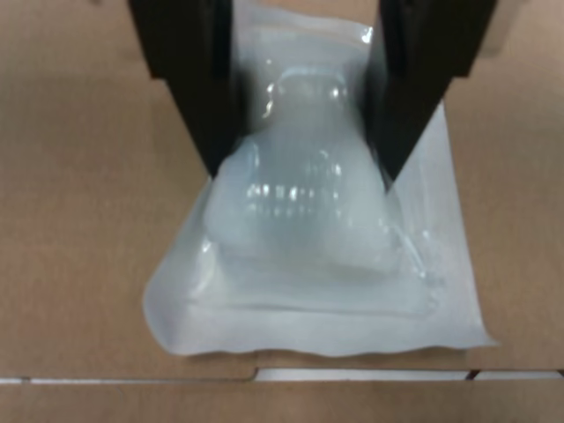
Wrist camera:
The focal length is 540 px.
Find the distance between the point at x=456, y=327 and the camera. A rough figure will do. Answer in a sentence.
The picture puts the point at x=456, y=327 at a depth of 0.11 meters.
Which sits in front relative to the camera, the point at x=466, y=113 or the point at x=395, y=202? Answer in a sentence.
Depth-wise, of the point at x=466, y=113 and the point at x=395, y=202, the nearer is the point at x=395, y=202.
Guess how far the point at x=125, y=55 is from the lens. A rough figure will do. Answer in a sentence.
Measured from the camera, the point at x=125, y=55 is 0.14 meters away.
I'm wondering how far the point at x=61, y=381 is from the point at x=125, y=55. A rough figure will do. Answer in a sentence.
The distance separating the point at x=125, y=55 and the point at x=61, y=381 is roughly 0.08 meters.
Looking at this photo, what's the depth of the point at x=61, y=381? A rough figure will do. Answer in a sentence.
The camera sees the point at x=61, y=381 at a depth of 0.10 meters.
Along the viewing direction, how far away is the point at x=266, y=356? A rough figure will do. Answer in a sentence.
The z-distance from the camera to the point at x=266, y=356 is 0.11 meters.
